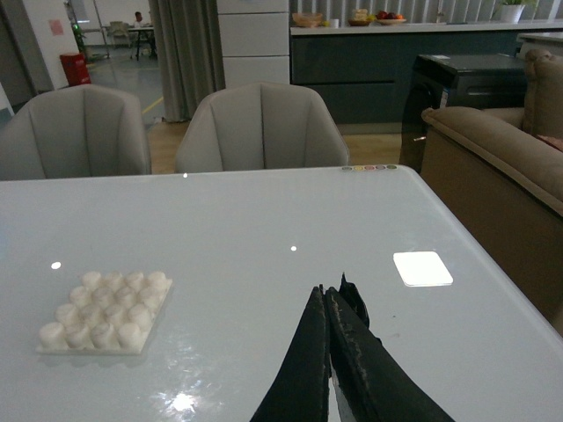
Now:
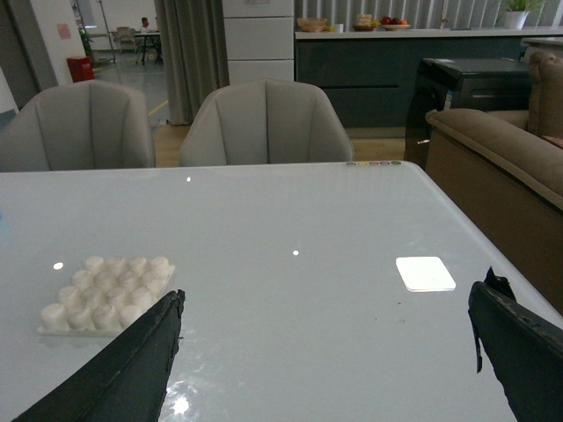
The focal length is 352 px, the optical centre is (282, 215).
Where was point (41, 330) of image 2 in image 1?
[40, 349]
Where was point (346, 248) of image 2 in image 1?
[341, 258]
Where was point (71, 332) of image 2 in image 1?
[70, 351]
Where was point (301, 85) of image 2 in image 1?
[296, 88]
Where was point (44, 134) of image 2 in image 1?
[38, 140]
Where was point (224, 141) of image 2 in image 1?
[220, 145]
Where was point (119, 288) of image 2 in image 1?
[116, 305]
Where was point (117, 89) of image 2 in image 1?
[111, 93]
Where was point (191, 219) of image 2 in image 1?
[187, 229]
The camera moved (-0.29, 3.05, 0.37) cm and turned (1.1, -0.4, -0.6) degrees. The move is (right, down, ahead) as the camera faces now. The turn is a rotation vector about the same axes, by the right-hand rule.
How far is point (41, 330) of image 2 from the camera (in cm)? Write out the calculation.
Match in image 1: (40, 349)
Lens distortion: small
Corrected for the turn = (40, 349) rotated by (-1.1, 0.4, 0.6) degrees = (40, 354)
Disparity in y = 354 - 330 = 24 px
Pixels from centre = 354 - 215 = 139 px
Depth = (focal length * move down - pixels from centre * move ahead) / disparity = (352 * 3.05 - 139 * 0.37) / 24 = (1073.6 - 51.43) / 24 = 1022.17 / 24 = 42.6 cm
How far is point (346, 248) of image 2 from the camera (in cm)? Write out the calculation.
Match in image 1: (341, 258)
Lens distortion: small
Corrected for the turn = (341, 258) rotated by (-1.1, 0.4, 0.6) degrees = (343, 266)
Disparity in y = 266 - 248 = 18 px
Pixels from centre = 266 - 215 = 51 px
Depth = (focal length * move down - pixels from centre * move ahead) / disparity = (352 * 3.05 - 51 * 0.37) / 18 = (1073.6 - 18.87) / 18 = 1054.73 / 18 = 58.6 cm
